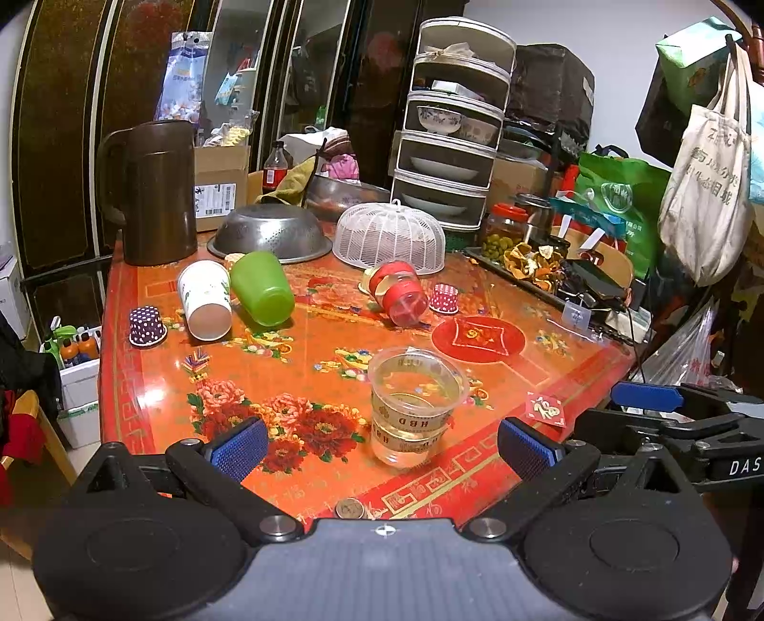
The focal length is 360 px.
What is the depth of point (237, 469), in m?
0.108
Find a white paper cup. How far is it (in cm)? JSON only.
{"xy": [203, 283], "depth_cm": 36.0}
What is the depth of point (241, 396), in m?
0.314
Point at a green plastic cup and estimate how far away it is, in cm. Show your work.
Pixel: (258, 279)
Edges: (239, 301), (286, 277)
Apparent size = sqrt((286 - 239)^2 + (301 - 277)^2) = 53 px
True size: about 6.3 cm
Depth = focal length * true size / apparent size = 360 * 6.3 / 53 = 42.8 cm
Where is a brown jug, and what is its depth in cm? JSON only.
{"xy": [144, 165], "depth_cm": 44.1}
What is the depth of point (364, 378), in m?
0.368
